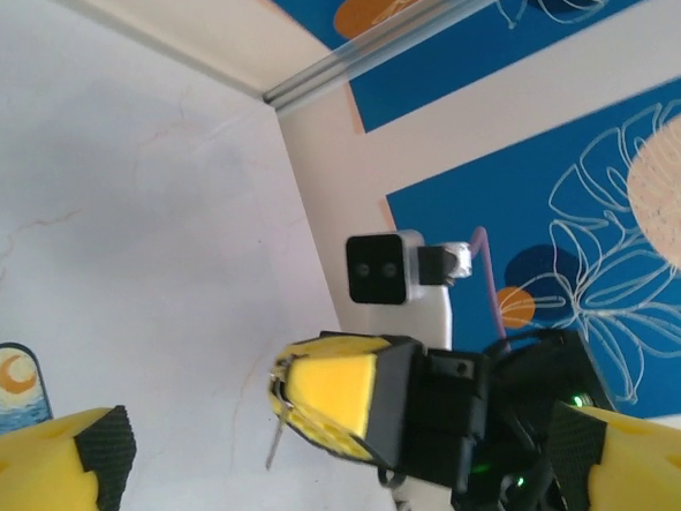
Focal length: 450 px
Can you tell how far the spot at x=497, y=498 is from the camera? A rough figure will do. 28 centimeters, roughly.
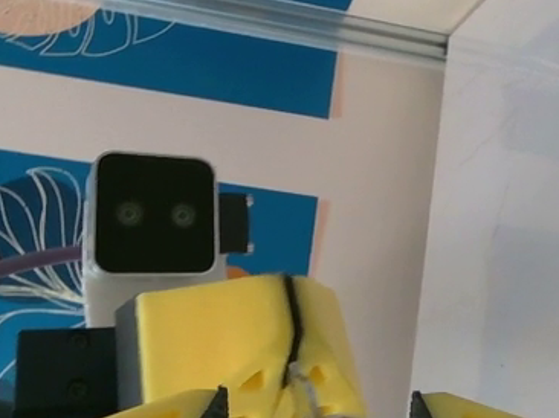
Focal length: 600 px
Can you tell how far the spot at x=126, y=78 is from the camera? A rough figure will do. 79 centimeters, roughly.
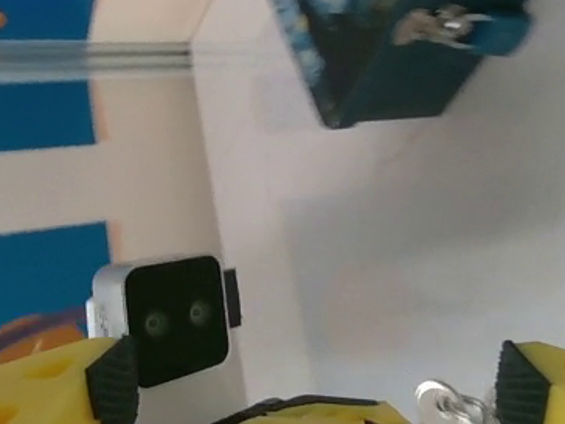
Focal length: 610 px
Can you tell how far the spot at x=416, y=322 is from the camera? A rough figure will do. 41 centimeters, roughly.
